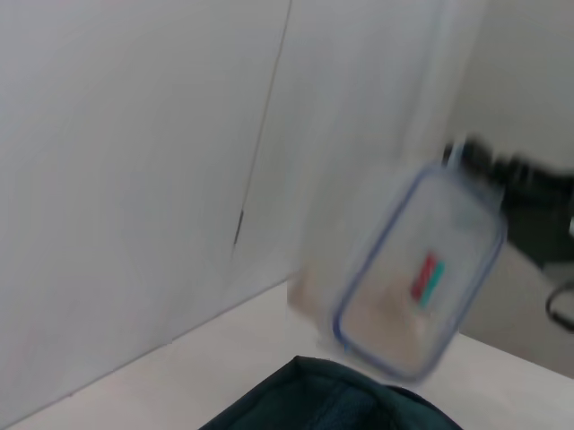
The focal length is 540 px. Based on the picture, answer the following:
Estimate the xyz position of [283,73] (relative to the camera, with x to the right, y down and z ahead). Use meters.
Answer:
(0.003, -0.162, 0.612)

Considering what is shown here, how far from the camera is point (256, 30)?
53.5cm

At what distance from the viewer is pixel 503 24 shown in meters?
1.52

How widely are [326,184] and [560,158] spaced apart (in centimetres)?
95.9

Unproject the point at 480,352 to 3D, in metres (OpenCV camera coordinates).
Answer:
(0.292, 0.198, 0.809)

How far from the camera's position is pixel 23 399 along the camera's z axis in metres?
0.43

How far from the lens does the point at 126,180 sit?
444 mm

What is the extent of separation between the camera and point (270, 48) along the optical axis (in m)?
0.57

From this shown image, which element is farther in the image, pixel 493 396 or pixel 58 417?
pixel 493 396

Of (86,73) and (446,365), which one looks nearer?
(86,73)

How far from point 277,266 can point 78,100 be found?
1.553ft

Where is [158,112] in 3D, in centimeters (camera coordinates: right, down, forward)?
(-10.0, -8.6, 44.9)

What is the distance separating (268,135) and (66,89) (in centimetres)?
29.9

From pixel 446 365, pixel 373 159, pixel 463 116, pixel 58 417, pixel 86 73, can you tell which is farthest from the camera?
pixel 463 116

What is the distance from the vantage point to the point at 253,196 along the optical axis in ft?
2.14

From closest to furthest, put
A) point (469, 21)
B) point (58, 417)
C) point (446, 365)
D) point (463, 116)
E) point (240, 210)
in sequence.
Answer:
point (58, 417), point (240, 210), point (446, 365), point (469, 21), point (463, 116)

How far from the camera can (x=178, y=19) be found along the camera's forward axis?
1.421 feet

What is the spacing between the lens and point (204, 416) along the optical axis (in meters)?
0.51

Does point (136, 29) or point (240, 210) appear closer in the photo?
point (136, 29)

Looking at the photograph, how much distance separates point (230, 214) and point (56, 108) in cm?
28.3

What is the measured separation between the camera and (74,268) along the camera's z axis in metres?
0.42

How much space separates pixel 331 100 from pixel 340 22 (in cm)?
10.5

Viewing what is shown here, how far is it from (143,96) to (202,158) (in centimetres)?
11.1
